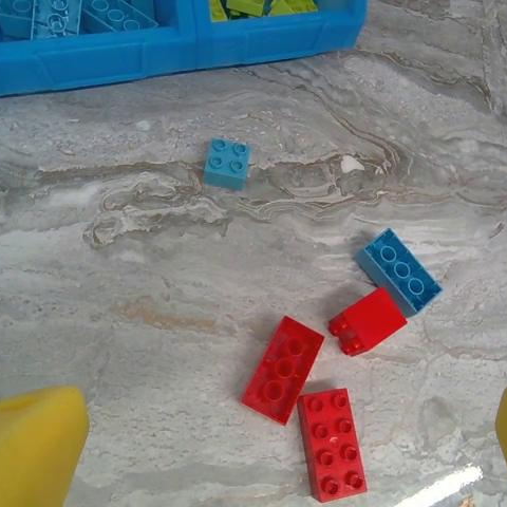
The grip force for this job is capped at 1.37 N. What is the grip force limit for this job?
The grip force limit is 1.37 N.
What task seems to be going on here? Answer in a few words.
Sorting toy bricks by colour into bins.
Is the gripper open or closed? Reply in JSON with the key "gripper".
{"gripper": "open"}
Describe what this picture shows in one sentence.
Red and blue toy bricks lie scattered on a grey marbled surface, with blue bins of bricks at the top and yellow gripper fingers at the sides.
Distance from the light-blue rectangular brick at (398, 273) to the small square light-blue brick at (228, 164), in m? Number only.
0.157
